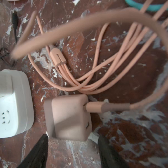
In 3D, how far are the fingertips from the pink charger @ (67, 118)? 2.1 centimeters
